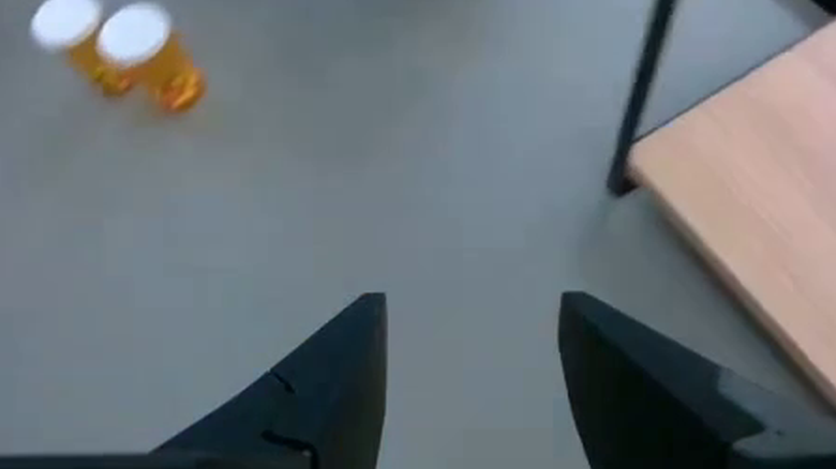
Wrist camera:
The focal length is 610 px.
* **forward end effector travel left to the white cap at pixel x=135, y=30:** 0.320 m
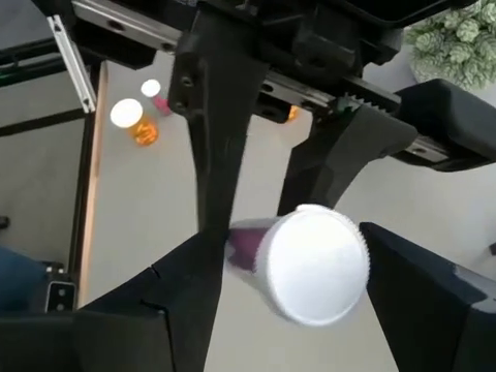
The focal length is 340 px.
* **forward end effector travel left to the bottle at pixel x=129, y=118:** 0.378 m
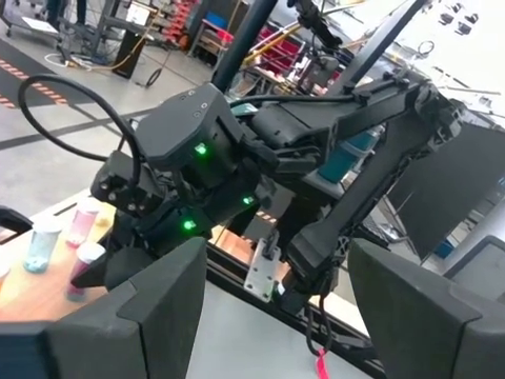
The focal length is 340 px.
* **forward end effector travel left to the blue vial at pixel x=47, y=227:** 0.210 m
